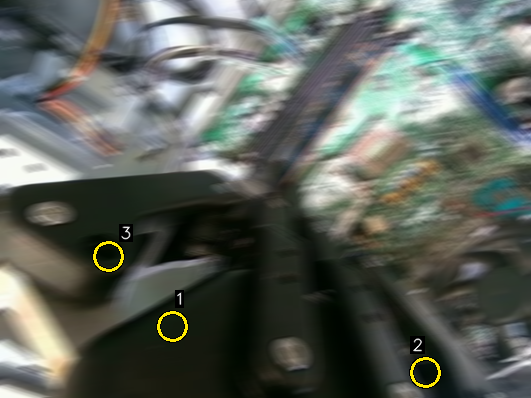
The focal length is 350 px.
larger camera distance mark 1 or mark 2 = Mark 2.
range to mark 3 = 6.9cm.
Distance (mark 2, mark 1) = 6.6cm.
